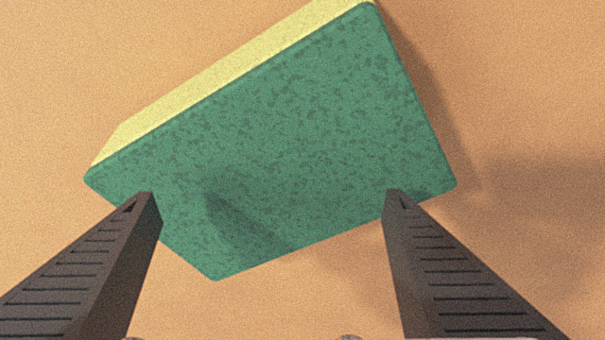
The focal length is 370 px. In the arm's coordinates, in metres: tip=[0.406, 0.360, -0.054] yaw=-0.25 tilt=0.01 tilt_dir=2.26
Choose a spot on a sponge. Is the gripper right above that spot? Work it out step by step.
Sponge: at (279, 143)
Where the gripper would land: (273, 174)
Error right in the picture: about 0.002 m
Error up in the picture: about 0.013 m
Picture right, in the arm's axes = (cos(yaw), sin(yaw)) = (cos(-0.25), sin(-0.25)) = (0.969, -0.247)
Picture up, in the arm's axes = (-sin(yaw), cos(yaw)) = (0.247, 0.969)
Move = error right * picture right + error up * picture up = 0.002 * (0.969, -0.247) + 0.013 * (0.247, 0.969) = (0.005, 0.012) m
New position = tip + move = (0.406, 0.360) + (0.005, 0.012) = (0.411, 0.372) m
Length of the move = sqrt(0.005^2 + 0.012^2) = 0.013 m
Lined up (within 0.02 m)? 0.013 < 0.02, so yes
